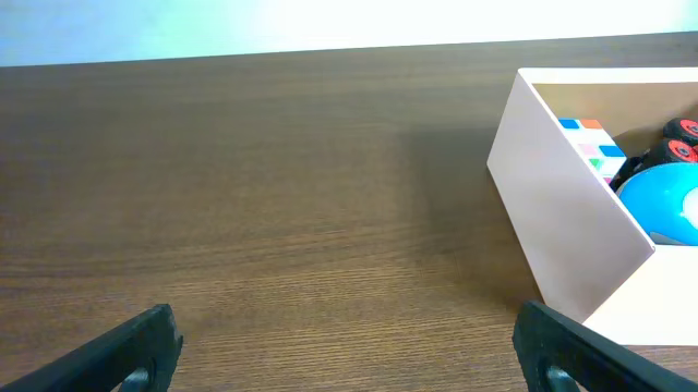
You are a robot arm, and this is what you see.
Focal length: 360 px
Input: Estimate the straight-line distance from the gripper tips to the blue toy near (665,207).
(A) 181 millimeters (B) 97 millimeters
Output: (A) 181 millimeters
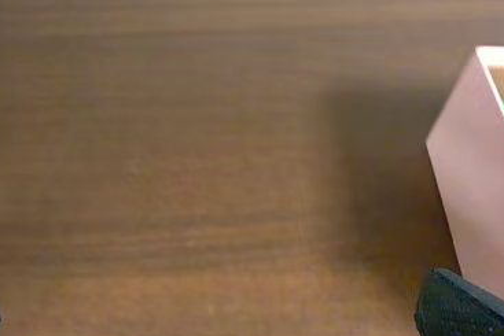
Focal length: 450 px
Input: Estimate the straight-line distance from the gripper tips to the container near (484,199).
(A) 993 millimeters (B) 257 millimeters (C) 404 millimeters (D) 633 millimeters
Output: (B) 257 millimeters
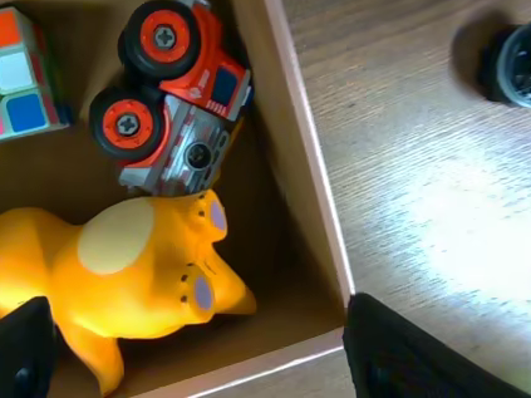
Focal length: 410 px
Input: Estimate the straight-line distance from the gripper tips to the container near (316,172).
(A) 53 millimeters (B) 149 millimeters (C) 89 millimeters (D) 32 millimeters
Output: (C) 89 millimeters
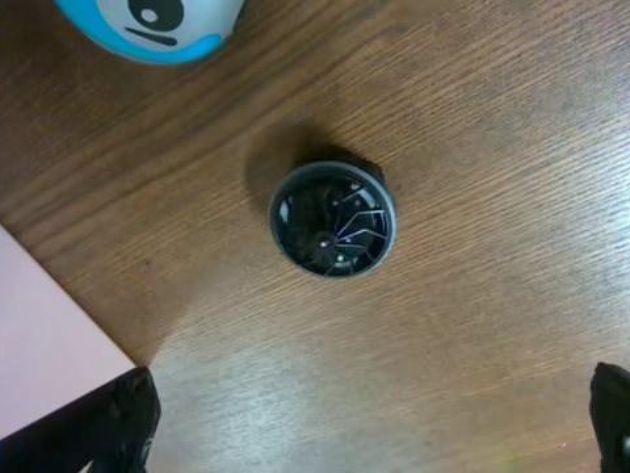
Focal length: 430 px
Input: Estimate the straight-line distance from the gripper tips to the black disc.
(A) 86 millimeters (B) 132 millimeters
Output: (A) 86 millimeters
